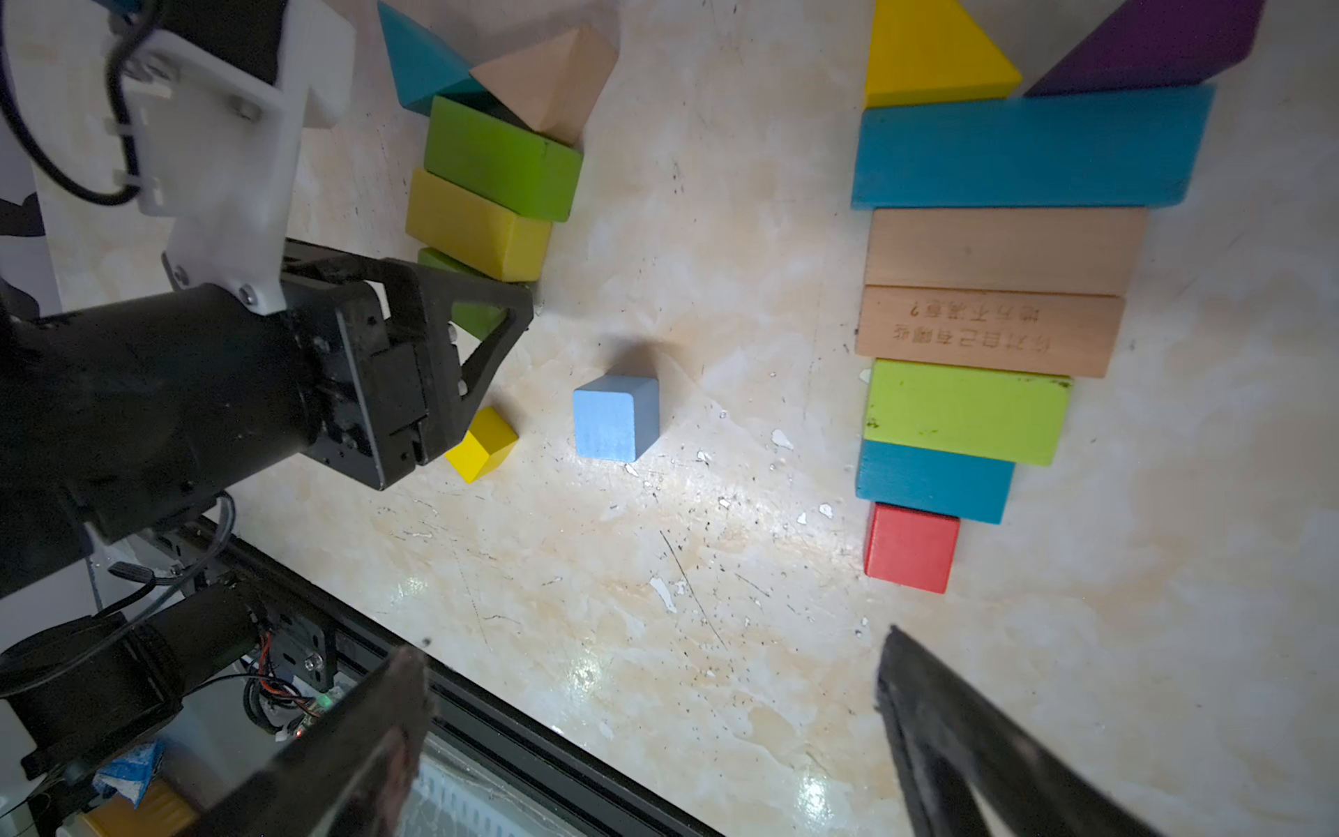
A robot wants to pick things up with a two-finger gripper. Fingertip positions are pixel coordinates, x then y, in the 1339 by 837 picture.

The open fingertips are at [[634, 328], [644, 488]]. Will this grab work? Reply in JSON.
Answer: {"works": true}

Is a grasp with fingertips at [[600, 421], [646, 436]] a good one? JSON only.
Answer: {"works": false, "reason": "finger_hits_object"}

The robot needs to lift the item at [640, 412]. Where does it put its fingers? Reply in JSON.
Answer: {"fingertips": [[561, 405], [697, 423]]}

